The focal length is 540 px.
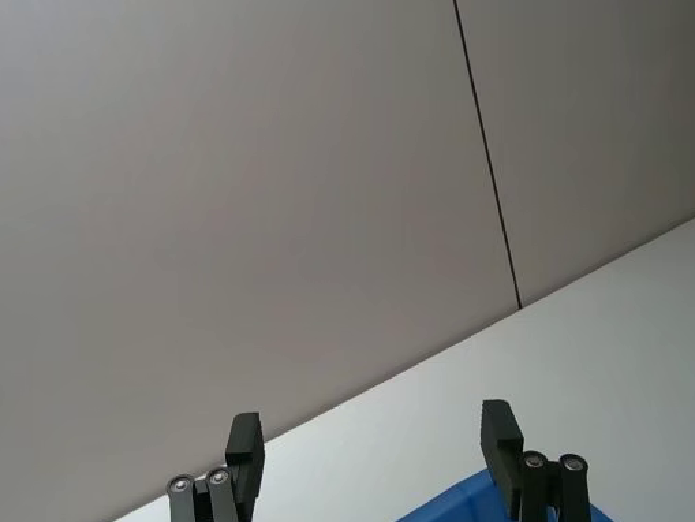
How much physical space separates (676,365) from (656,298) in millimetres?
131

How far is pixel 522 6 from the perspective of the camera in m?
0.607

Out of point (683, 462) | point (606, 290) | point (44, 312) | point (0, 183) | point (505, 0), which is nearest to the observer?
point (683, 462)

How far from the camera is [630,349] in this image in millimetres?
548

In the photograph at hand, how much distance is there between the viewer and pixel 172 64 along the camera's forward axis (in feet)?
1.551

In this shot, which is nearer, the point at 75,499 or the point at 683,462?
the point at 683,462

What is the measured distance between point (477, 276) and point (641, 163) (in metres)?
0.297

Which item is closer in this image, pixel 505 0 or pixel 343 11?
pixel 343 11

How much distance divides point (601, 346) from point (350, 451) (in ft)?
0.927

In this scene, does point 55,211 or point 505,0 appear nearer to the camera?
point 55,211

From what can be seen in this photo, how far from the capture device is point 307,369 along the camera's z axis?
588 mm

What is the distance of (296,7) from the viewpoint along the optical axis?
508 mm

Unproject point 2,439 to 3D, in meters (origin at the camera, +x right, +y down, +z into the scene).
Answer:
(-0.306, 0.158, 0.475)

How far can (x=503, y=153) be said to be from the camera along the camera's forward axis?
638mm

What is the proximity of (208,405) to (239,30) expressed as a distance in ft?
1.203

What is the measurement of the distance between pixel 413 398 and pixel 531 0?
0.469 metres

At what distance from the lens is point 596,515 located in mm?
308

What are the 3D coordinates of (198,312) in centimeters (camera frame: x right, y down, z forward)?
(-14.6, 5.0, 52.6)

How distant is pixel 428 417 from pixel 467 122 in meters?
0.326

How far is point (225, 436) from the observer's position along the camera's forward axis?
1.846 ft

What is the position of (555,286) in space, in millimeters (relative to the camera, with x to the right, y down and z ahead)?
(275, 33, 716)

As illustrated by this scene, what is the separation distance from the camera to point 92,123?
1.496ft

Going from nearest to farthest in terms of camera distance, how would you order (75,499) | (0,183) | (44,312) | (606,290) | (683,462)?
(683,462)
(0,183)
(44,312)
(75,499)
(606,290)
